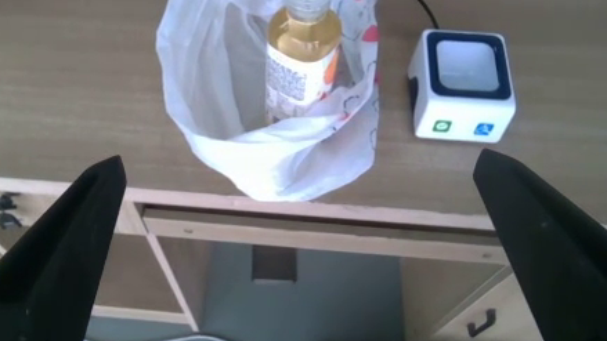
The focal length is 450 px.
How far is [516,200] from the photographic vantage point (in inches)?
4.47

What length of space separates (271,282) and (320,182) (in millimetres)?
750

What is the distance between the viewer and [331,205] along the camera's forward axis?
1.547 ft

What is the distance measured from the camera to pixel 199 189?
1.526 ft

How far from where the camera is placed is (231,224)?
55.0 cm

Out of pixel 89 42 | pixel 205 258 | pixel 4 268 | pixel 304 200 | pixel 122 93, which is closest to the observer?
pixel 4 268

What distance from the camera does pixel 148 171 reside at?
473mm

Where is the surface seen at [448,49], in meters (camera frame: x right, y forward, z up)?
(0.156, 0.531, 0.132)

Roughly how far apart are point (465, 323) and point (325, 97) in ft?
1.892

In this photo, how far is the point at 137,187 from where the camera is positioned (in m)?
0.461

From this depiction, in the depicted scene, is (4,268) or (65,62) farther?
(65,62)

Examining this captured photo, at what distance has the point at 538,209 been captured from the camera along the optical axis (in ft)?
0.343

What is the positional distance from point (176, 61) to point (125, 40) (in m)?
0.140

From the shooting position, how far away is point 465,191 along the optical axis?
50.1 centimetres

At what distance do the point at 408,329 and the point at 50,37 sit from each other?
3.065 feet

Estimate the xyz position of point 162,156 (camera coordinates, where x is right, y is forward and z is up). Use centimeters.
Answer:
(-15.3, 48.7, 1.4)

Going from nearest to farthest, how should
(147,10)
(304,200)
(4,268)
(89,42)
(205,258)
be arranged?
(4,268), (304,200), (89,42), (147,10), (205,258)

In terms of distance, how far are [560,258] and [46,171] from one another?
0.486 metres

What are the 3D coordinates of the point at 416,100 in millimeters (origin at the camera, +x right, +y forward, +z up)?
(125, 541, 78)

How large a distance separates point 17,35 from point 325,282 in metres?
0.860

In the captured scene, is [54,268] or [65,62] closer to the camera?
[54,268]

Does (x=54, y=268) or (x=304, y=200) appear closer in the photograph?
(x=54, y=268)

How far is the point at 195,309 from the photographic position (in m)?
0.986
